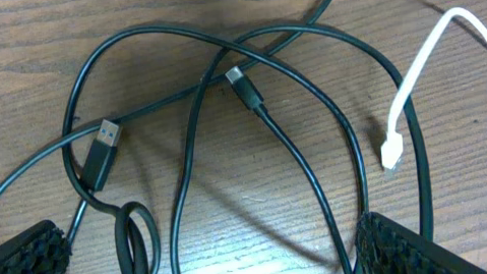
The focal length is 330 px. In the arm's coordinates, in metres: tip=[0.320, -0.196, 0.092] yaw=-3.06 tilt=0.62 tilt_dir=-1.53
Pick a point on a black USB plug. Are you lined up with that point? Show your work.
Black USB plug: at (102, 153)
Where the gripper would land if it went straight down: (201, 205)
Error right in the image ≈ -0.056 m
Error up in the image ≈ 0.029 m
Image right, in the arm's axes = (cos(yaw), sin(yaw)) = (cos(-3.06), sin(-3.06)) = (-0.997, -0.082)
Image up, in the arm's axes = (-sin(yaw), cos(yaw)) = (0.082, -0.997)
Move = error right · image right + error up · image up = -0.056 · (-0.997, -0.082) + 0.029 · (0.082, -0.997) = (0.058, -0.024) m
Target = tip + move = (0.320, -0.196) + (0.058, -0.024) = (0.378, -0.220) m
Length of the move = √(0.058² + (-0.024)²) = 0.063 m
Lined up (within 0.02 m)? 0.063 ≥ 0.02, so no
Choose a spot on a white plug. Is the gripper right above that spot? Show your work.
White plug: at (393, 144)
Where the gripper would land if it went straight down: (201, 205)
Error right in the image ≈ 0.114 m
Error up in the image ≈ 0.037 m
Image right, in the arm's axes = (cos(yaw), sin(yaw)) = (cos(-3.06), sin(-3.06)) = (-0.997, -0.082)
Image up, in the arm's axes = (-sin(yaw), cos(yaw)) = (0.082, -0.997)
Move = error right · image right + error up · image up = 0.114 · (-0.997, -0.082) + 0.037 · (0.082, -0.997) = (-0.111, -0.046) m
Target = tip + move = (0.320, -0.196) + (-0.111, -0.046) = (0.209, -0.242) m
Length of the move = √((-0.111)² + (-0.046)²) = 0.120 m
Lined up (within 0.02 m)? 0.120 ≥ 0.02, so no
